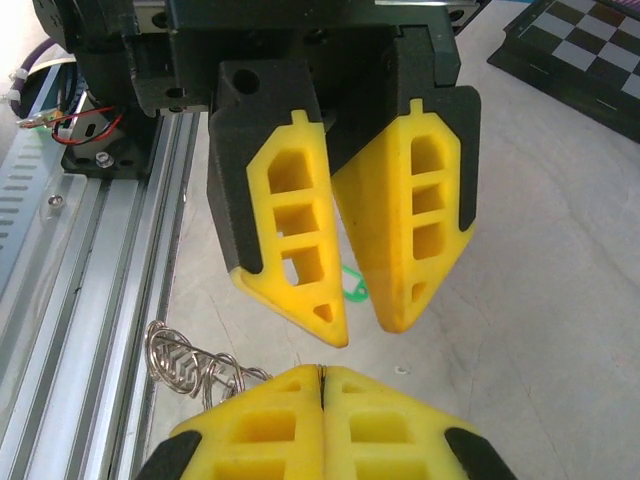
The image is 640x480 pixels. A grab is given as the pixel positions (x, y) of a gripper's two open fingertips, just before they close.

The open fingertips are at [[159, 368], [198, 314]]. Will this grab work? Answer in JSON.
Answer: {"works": true}

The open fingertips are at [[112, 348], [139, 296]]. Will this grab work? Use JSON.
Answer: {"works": false, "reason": "misses"}

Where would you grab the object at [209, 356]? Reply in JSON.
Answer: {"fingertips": [[174, 377], [212, 320]]}

